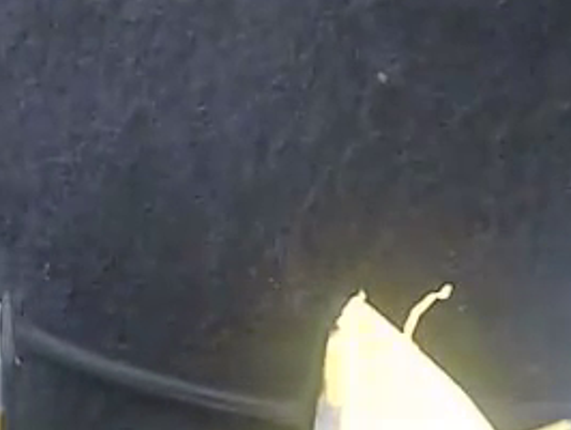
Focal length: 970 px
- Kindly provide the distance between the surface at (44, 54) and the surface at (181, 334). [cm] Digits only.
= 4.7
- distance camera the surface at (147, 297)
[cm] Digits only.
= 14.6
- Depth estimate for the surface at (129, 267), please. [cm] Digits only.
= 14.5
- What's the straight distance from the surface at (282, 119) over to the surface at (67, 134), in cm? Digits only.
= 3.3
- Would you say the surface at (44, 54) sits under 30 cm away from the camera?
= Yes
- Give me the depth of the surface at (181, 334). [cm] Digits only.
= 14.7
